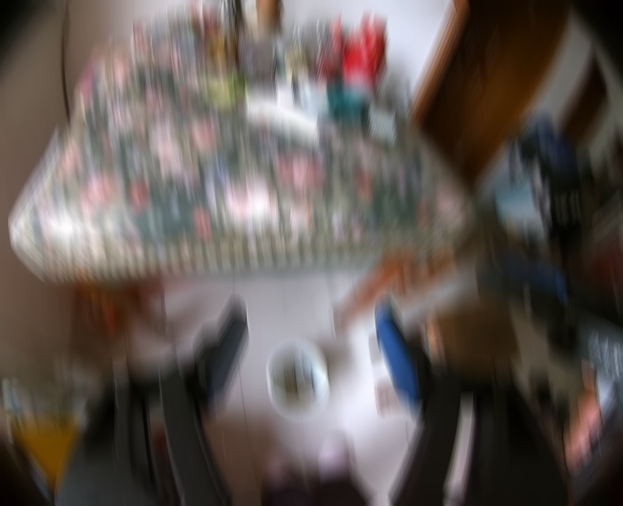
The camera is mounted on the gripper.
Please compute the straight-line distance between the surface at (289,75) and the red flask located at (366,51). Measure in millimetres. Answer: 203
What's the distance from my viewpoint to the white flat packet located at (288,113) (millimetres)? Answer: 324
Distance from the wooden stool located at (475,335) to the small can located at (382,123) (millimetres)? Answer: 555
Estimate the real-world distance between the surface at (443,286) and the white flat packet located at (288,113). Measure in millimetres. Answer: 1161
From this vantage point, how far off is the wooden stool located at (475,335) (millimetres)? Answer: 491
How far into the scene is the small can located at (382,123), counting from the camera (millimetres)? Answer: 316
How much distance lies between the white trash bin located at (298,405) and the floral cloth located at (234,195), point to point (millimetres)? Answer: 628
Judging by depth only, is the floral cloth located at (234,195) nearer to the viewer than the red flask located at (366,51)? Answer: Yes
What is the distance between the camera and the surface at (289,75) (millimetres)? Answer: 483
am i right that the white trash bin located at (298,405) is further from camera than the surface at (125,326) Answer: No
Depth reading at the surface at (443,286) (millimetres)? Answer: 1127
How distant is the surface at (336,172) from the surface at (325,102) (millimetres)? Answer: 161
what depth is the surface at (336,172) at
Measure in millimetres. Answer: 277
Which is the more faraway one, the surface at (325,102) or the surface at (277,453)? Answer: surface at (277,453)
